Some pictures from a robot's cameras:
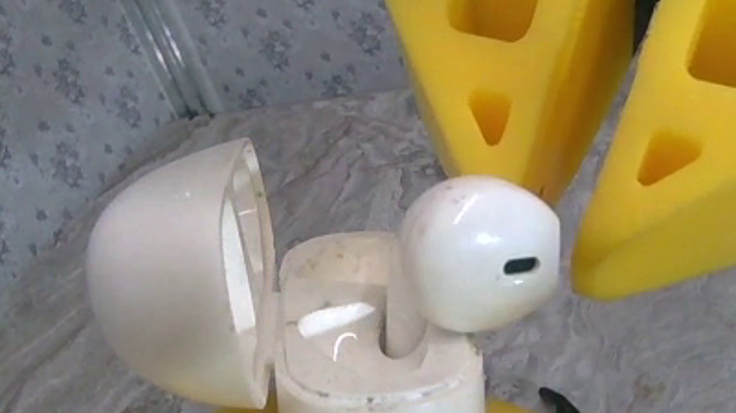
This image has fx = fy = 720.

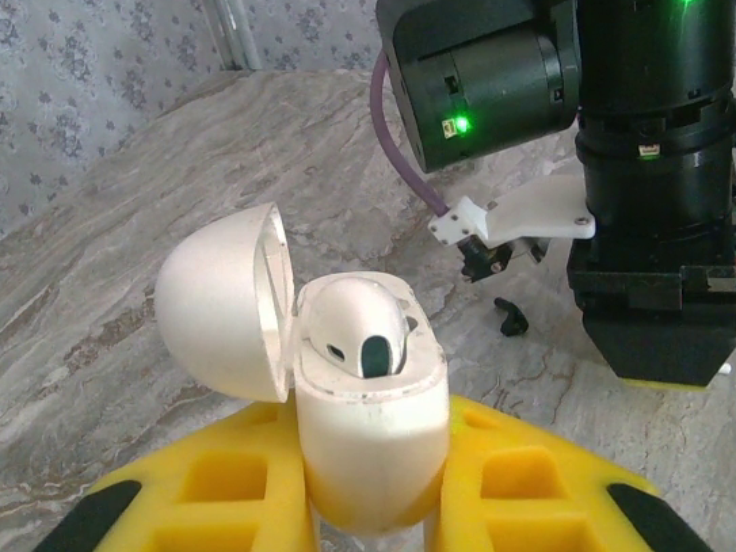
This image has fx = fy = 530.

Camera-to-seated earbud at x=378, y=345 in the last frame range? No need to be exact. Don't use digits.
Six centimetres
